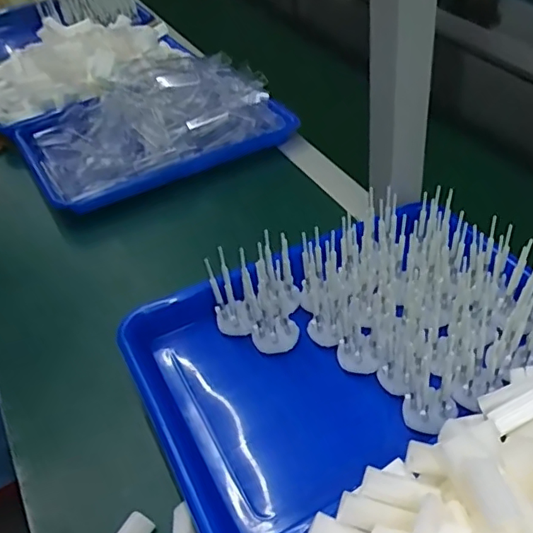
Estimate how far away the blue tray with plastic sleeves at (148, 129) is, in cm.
71.2
